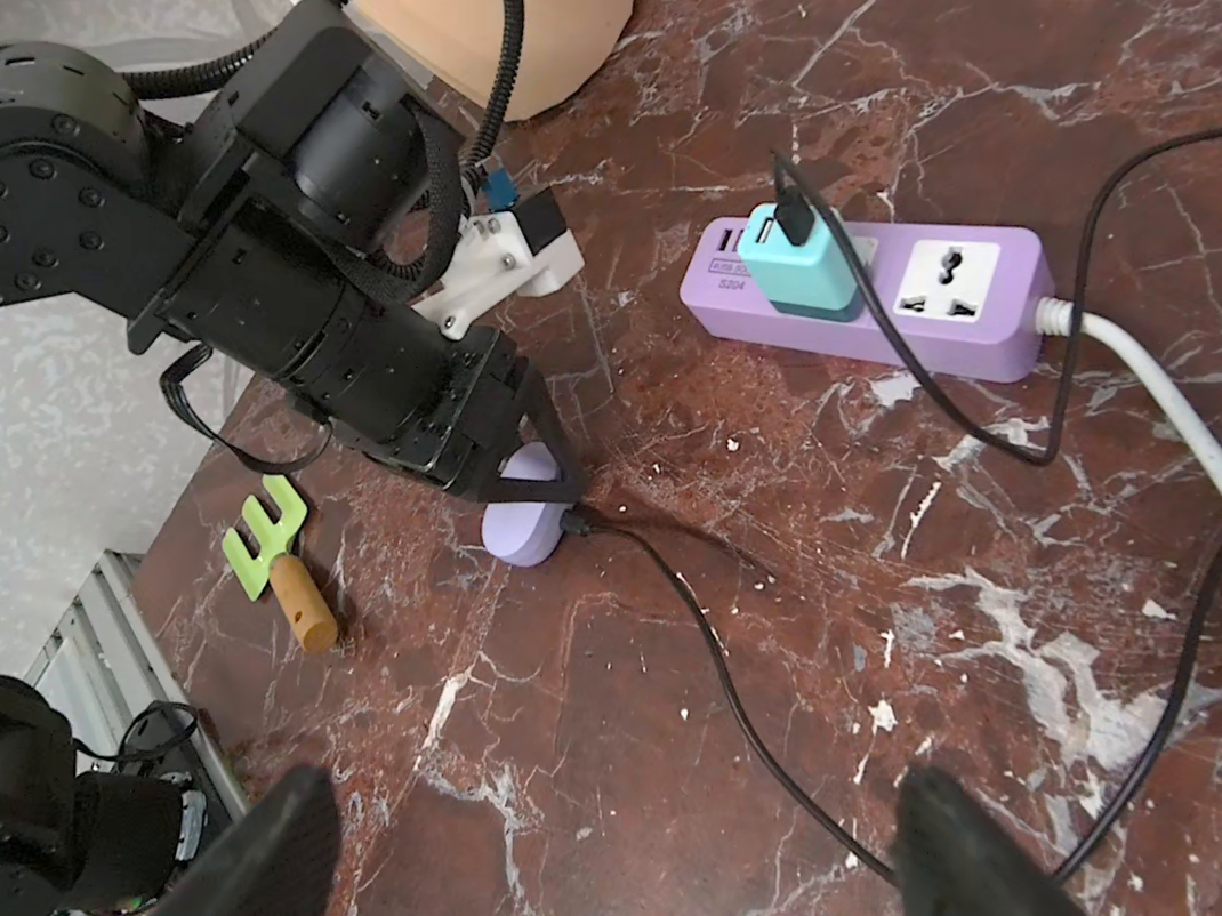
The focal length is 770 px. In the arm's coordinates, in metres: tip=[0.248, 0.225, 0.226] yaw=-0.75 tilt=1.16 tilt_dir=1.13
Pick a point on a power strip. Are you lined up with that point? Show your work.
Power strip: at (964, 280)
Where the gripper would land if lowered straight down: (1002, 878)
Gap right in the picture ≈ 0.041 m (measured in the arm's xy plane; from this camera angle, the point appears left of the landing spot)
Gap up in the picture ≈ 0.187 m
Picture right, in the arm's axes = (cos(yaw), sin(yaw)) = (cos(-0.75), sin(-0.75)) = (0.732, -0.682)
Picture up, in the arm's axes = (-sin(yaw), cos(yaw)) = (0.682, 0.732)
Move = gap right × picture right + gap up × picture up = 0.041 × (0.732, -0.682) + 0.187 × (0.682, 0.732) = (0.158, 0.109) m
New position = tip + move = (0.248, 0.225) + (0.158, 0.109) = (0.406, 0.334) m
Length of the move = √(0.158² + 0.109²) = 0.192 m
Lined up (within 0.02 m)? 0.192 ≥ 0.02, so no
